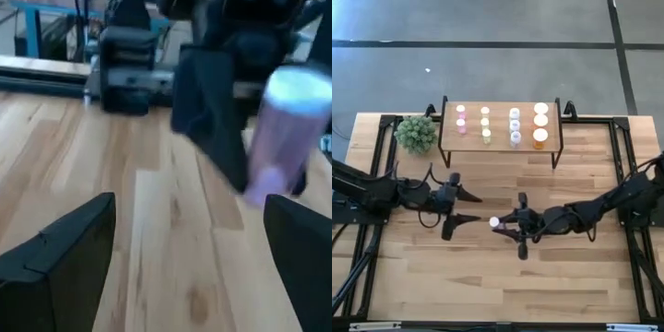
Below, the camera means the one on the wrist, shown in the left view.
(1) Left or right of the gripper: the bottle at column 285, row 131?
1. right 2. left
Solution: 1
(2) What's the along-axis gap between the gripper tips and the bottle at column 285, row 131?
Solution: 2.4 cm.
